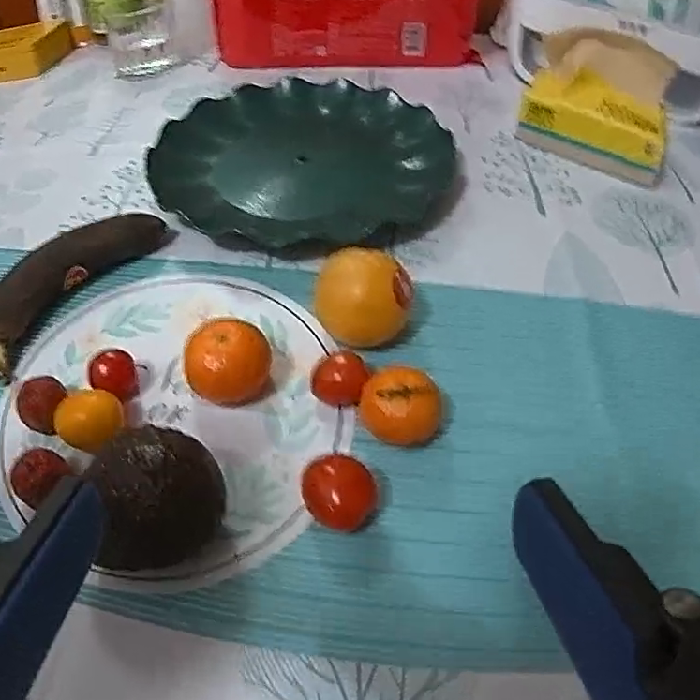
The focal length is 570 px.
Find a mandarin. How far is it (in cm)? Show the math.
Location: (401, 405)
Endpoints: (359, 395), (443, 417)
Apparent size = sqrt((443 - 359)^2 + (417 - 395)^2) = 87 px
Real size: about 4.1 cm
Depth = focal length * real size / apparent size = 570 * 4.1 / 87 = 26.9 cm
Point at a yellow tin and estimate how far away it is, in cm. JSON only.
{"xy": [6, 53], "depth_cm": 62.0}
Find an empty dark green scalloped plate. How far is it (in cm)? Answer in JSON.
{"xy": [305, 164], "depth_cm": 44.0}
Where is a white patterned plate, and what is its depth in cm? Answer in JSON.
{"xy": [277, 459], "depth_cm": 27.8}
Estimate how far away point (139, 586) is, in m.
0.23
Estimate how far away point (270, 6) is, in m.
0.53
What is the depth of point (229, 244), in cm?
38.8
